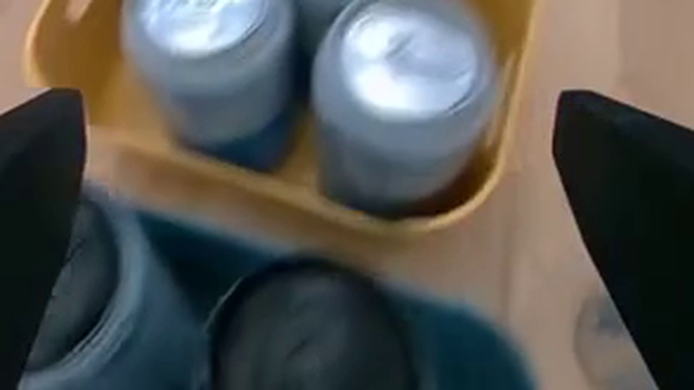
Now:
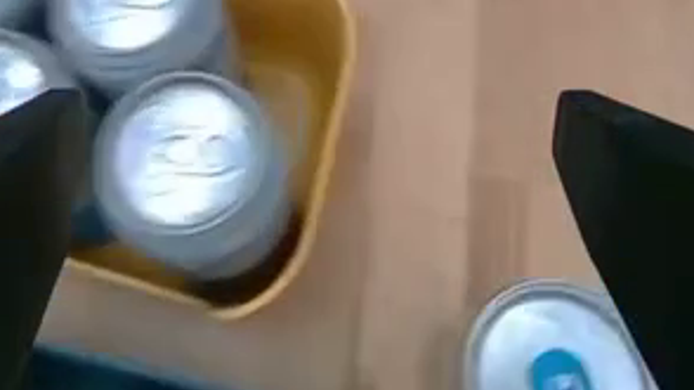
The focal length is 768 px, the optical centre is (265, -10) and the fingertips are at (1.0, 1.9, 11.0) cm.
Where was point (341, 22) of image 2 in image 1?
out of view
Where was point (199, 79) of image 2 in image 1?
out of view
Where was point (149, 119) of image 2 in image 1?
[376, 20]
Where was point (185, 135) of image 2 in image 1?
[411, 35]
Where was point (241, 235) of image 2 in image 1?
[457, 139]
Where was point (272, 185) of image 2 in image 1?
[488, 95]
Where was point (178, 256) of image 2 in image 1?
[396, 148]
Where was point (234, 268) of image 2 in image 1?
[432, 180]
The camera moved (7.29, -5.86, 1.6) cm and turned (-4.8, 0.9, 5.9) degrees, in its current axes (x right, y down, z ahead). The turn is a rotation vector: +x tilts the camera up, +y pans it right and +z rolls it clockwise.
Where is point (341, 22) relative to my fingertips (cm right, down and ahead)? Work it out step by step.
Same point in image 1: out of view, so can't triangulate
Depth by eye ≈ 31.9 cm
Right of the camera = (x - centre x) × depth / focal length = (341 - 265) × 31.9 / 768 = 3.2 cm
Down from the camera = (y - centre y) × depth / focal length = (22 - (-10)) × 31.9 / 768 = 1.3 cm
From the fingertips = (right, down, depth) - fingertips = (3.2, 1.3, 31.9) - (1.0, 1.9, 11.0) = (2.2, -0.6, 20.9) cm
Between the fingers? no
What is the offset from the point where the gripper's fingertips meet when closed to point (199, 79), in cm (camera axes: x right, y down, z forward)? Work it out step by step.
Same point in image 1: out of view, so can't triangulate
Depth by eye ≈ 26.4 cm
Right of the camera = (x - centre x) × depth / focal length = (199 - 265) × 26.4 / 768 = -2.3 cm
Down from the camera = (y - centre y) × depth / focal length = (79 - (-10)) × 26.4 / 768 = 3.1 cm
From the fingertips = (right, down, depth) - fingertips = (-2.3, 3.1, 26.4) - (1.0, 1.9, 11.0) = (-3.3, 1.2, 15.4) cm
Between the fingers? no
